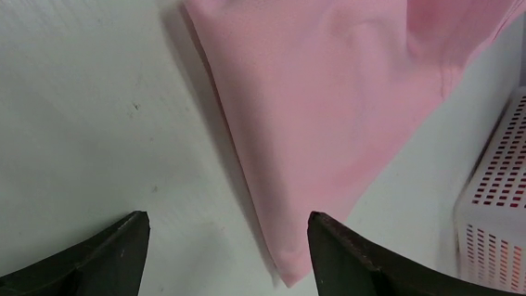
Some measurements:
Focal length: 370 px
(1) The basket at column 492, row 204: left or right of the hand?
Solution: right
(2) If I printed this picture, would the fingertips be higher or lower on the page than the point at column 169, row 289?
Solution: The fingertips are higher in the picture.
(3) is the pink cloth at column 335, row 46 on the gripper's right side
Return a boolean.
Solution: true
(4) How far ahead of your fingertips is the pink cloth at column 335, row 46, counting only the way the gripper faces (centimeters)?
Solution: It's 8.4 cm.
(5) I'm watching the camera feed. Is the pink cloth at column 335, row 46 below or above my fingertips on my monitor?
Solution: The pink cloth at column 335, row 46 appears above the fingertips in the picture.
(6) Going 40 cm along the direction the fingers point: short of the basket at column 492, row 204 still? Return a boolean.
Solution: false
